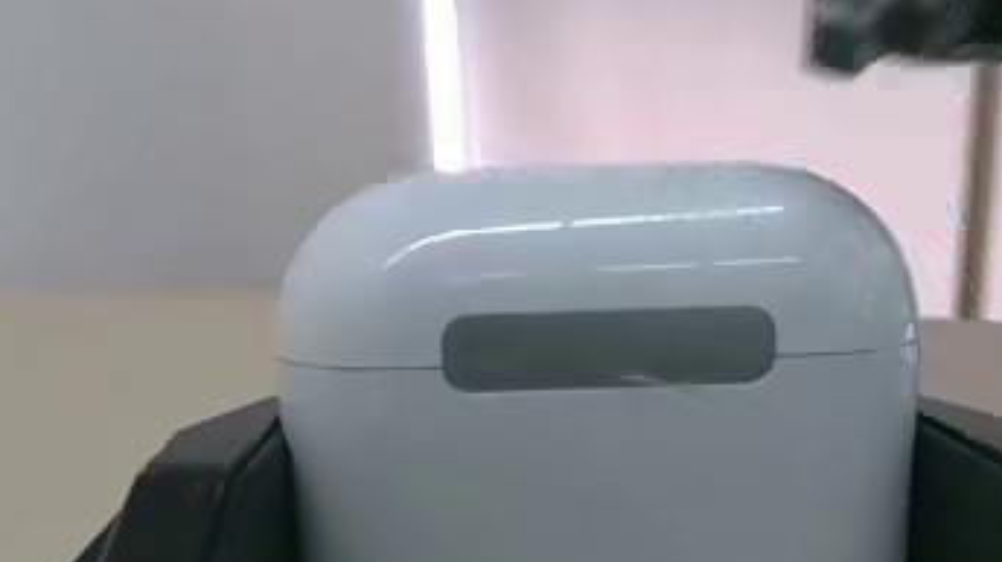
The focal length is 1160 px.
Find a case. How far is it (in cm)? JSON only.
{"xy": [601, 435], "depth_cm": 8.7}
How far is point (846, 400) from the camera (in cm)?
8.6
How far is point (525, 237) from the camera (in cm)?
8.4
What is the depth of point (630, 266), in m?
0.084
